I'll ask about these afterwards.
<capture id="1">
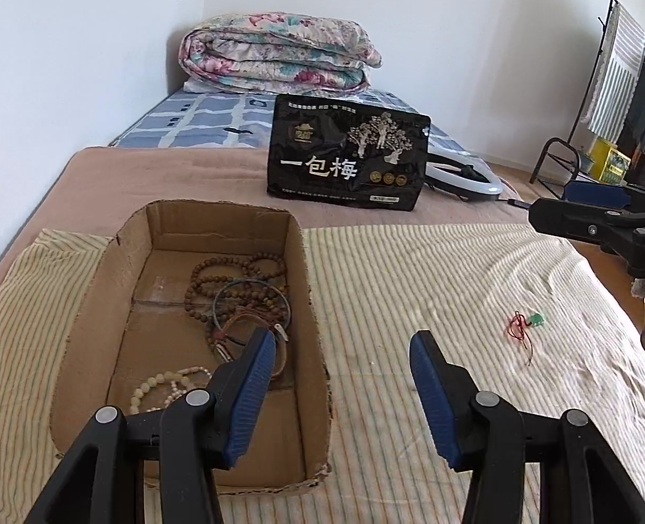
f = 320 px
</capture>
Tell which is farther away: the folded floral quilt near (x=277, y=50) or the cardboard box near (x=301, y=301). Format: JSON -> {"value": "folded floral quilt"}
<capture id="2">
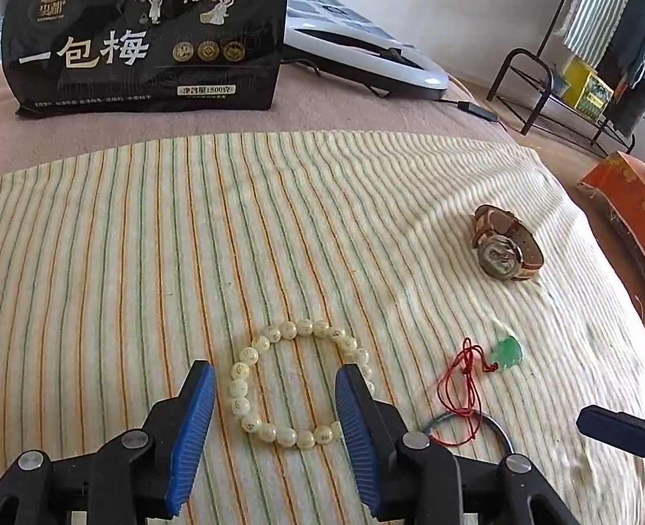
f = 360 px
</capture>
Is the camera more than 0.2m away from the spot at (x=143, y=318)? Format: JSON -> {"value": false}
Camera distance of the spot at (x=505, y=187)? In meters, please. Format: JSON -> {"value_m": 0.31}
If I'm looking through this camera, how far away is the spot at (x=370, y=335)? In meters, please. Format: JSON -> {"value_m": 0.17}
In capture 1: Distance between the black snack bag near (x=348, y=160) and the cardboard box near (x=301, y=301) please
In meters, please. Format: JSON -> {"value_m": 0.27}
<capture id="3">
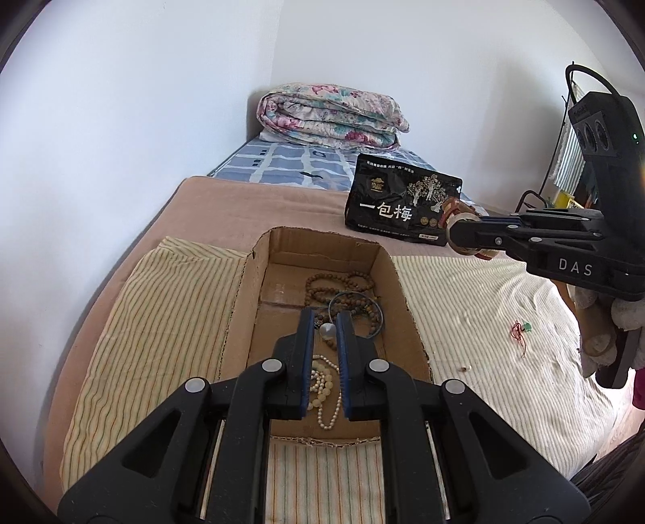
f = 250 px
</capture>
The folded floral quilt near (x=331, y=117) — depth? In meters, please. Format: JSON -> {"value_m": 1.06}
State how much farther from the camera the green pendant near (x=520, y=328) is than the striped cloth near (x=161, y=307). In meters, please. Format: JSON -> {"value_m": 0.06}
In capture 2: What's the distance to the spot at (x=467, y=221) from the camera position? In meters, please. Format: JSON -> {"value_m": 0.25}
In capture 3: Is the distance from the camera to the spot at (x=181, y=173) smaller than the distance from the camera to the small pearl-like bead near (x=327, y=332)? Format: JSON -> {"value": false}
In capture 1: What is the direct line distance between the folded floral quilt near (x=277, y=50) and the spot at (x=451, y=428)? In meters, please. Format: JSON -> {"value_m": 1.21}
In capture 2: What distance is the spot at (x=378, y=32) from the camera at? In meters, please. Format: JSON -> {"value_m": 0.69}
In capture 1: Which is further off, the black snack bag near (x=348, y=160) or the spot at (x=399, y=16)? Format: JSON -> {"value": "spot at (x=399, y=16)"}
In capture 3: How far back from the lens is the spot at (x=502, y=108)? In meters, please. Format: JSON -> {"value_m": 1.34}
